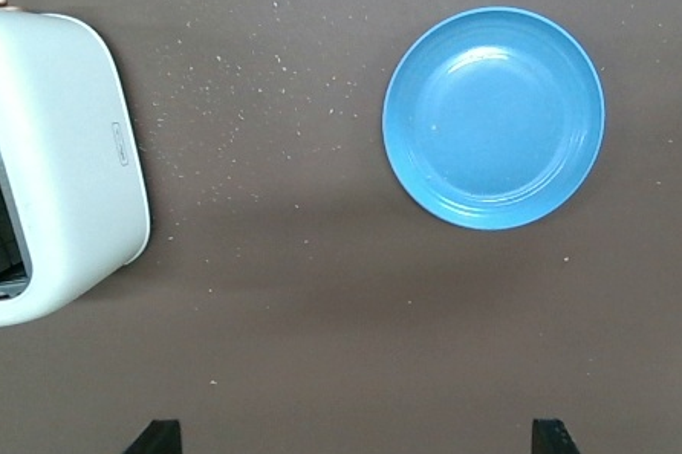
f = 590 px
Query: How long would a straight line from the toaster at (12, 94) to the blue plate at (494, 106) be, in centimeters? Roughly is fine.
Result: 38
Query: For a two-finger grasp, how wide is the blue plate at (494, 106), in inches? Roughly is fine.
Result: 8
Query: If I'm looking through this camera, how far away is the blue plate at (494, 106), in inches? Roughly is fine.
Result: 21
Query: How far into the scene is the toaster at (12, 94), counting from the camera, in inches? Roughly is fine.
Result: 15
